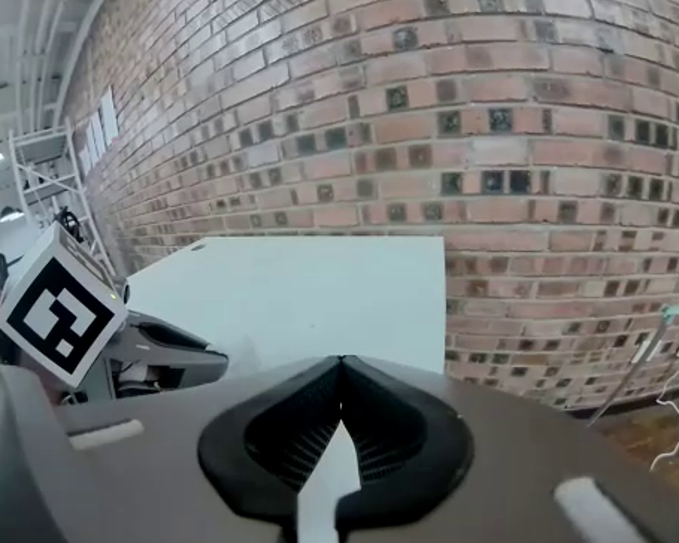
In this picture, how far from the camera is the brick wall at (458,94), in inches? 12.2
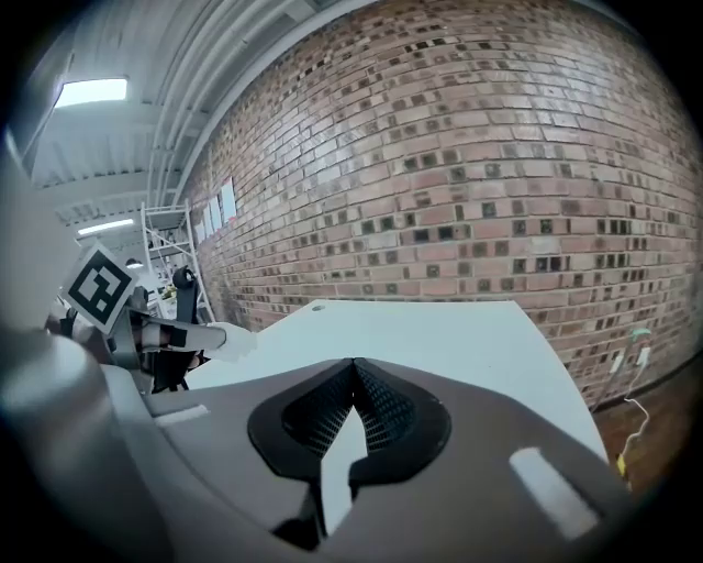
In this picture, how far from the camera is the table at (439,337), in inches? 13.8
